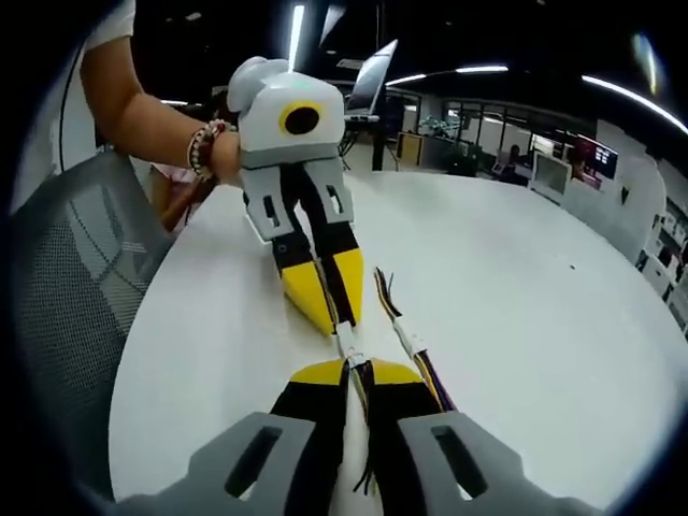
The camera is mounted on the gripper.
**Question:** Estimate the distance between the camera and the point at (215, 160). Roughly is fine.
**Answer:** 0.17 m

**Question:** The point at (243, 163) is how far from the camera? Roughly is fine.
**Answer:** 0.14 m

**Question:** How far off is the point at (495, 198) from whoever took this picture? Roughly is fine.
**Answer:** 0.51 m

**Question:** Relative to the camera, is the point at (454, 367) nearer than the point at (337, 81)?
**Answer:** yes

**Question:** In terms of distance from the camera, does the point at (326, 188) exceed the point at (329, 99)?
**Answer:** yes

**Question:** Determine the distance from the point at (243, 163) to the point at (329, 99). Roughly is fine.
**Answer:** 0.08 m

